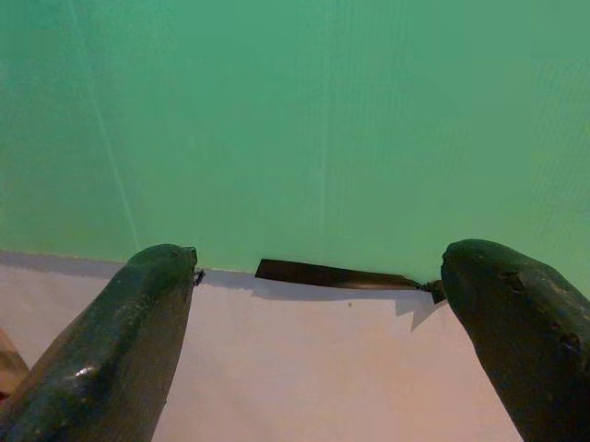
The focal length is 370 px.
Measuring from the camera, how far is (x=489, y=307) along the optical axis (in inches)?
3.14

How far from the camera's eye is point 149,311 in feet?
0.223

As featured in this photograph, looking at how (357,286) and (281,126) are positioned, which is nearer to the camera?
(281,126)

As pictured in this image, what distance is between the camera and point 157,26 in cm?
17.1

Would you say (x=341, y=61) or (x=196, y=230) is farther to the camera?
(x=196, y=230)

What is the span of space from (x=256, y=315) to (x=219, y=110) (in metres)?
0.147

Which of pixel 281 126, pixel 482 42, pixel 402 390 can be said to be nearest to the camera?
pixel 482 42

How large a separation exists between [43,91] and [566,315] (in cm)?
23.5

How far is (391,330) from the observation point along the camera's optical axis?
0.844 feet

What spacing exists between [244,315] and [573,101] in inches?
8.89

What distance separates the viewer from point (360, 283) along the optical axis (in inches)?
9.25

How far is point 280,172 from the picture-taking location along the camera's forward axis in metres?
0.203

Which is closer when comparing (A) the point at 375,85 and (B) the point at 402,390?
(A) the point at 375,85

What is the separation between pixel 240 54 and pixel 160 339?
0.142 m

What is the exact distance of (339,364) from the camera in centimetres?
28.5

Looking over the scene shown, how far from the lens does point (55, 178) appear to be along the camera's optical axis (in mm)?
221

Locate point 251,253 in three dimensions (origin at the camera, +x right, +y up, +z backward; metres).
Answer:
(-0.028, -0.023, -0.235)

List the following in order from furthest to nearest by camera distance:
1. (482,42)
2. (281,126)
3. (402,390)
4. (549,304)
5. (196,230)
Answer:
(402,390) > (196,230) > (281,126) > (482,42) > (549,304)

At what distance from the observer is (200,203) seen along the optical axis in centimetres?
22.0

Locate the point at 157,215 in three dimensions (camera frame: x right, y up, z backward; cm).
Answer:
(-8.4, 0.1, -22.7)

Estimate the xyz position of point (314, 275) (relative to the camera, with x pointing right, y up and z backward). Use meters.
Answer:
(0.012, -0.037, -0.235)

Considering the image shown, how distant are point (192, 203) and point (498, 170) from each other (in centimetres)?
16.7

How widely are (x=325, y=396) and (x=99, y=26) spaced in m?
0.299
